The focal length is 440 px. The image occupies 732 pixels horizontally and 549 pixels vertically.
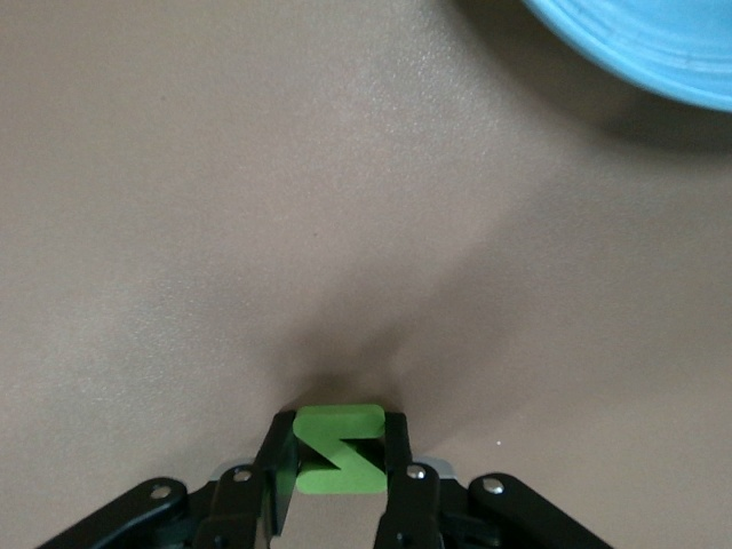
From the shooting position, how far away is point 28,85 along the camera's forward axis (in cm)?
14.2

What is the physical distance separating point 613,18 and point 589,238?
66mm

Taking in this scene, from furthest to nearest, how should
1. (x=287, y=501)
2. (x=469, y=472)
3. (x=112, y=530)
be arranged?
(x=469, y=472)
(x=287, y=501)
(x=112, y=530)

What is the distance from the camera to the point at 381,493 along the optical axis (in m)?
0.163

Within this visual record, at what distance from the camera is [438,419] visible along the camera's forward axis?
158 millimetres

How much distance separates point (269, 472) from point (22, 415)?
10.5 centimetres

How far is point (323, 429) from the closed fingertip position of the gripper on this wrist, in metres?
0.018

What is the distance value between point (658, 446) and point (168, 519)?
16.2 cm

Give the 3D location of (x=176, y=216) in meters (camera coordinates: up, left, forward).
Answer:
(0.020, 0.064, 0.148)

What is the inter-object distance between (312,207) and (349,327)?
4.3 cm

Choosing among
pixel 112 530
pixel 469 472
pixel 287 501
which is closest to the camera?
pixel 112 530

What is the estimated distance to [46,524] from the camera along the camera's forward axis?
0.166m

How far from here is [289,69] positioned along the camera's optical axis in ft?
0.461

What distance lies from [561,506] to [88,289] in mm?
187

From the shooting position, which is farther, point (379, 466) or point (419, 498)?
point (379, 466)

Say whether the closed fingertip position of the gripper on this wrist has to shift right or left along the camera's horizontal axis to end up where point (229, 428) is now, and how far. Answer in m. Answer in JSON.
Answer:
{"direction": "left", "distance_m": 0.040}

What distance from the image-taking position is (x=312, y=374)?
0.156 metres

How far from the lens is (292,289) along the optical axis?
152 millimetres

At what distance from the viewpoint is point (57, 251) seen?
0.492 ft

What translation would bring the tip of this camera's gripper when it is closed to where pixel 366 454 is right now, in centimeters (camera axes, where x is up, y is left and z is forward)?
(-0.1, -1.0, -1.3)

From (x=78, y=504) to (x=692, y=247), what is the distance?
0.782 ft

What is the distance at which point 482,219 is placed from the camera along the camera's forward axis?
147 millimetres

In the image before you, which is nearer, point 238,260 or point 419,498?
point 419,498

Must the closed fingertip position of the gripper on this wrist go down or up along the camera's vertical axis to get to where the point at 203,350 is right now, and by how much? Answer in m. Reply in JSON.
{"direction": "up", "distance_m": 0.034}

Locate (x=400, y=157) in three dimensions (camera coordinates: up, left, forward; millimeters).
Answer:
(39, -11, 144)

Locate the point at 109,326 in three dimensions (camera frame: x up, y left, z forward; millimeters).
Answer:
(-18, 91, 154)

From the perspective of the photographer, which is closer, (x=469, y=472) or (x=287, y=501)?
(x=287, y=501)
